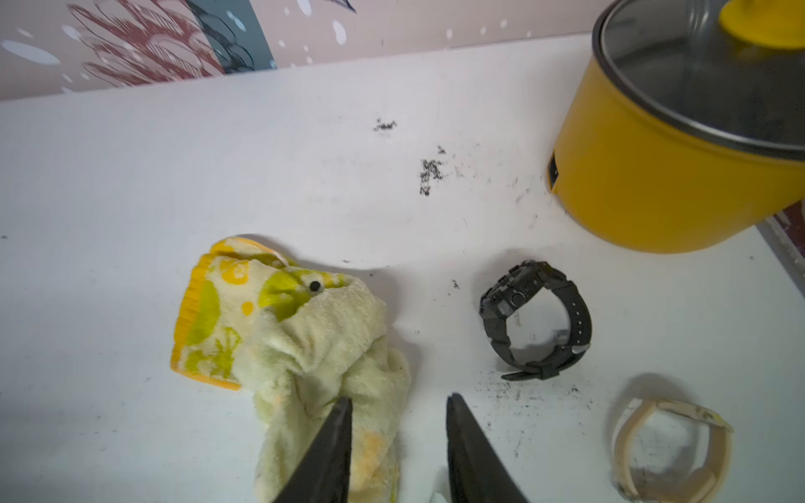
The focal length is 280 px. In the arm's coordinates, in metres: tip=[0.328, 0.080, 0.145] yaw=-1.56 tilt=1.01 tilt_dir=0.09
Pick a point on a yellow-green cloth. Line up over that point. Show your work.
Yellow-green cloth: at (295, 344)
Where the gripper would land: (423, 420)
Offset right in the picture ≈ -0.076 m
Offset up in the picture ≈ 0.037 m
Picture right, in the arm's axes = (cos(yaw), sin(yaw)) = (cos(-1.56), sin(-1.56)) = (0.011, -1.000)
Picture up, in the arm's axes = (-sin(yaw), cos(yaw)) = (1.000, 0.011)
Move = offset right · picture right + offset up · picture up = -0.076 · (0.011, -1.000) + 0.037 · (1.000, 0.011) = (0.036, 0.076) m
New position = tip + move = (0.328, 0.080) + (0.036, 0.076) = (0.364, 0.156) m
Distance to move = √(0.036² + 0.076²) = 0.084 m
Lined up already (within 0.02 m)? 0.084 ≥ 0.02, so no
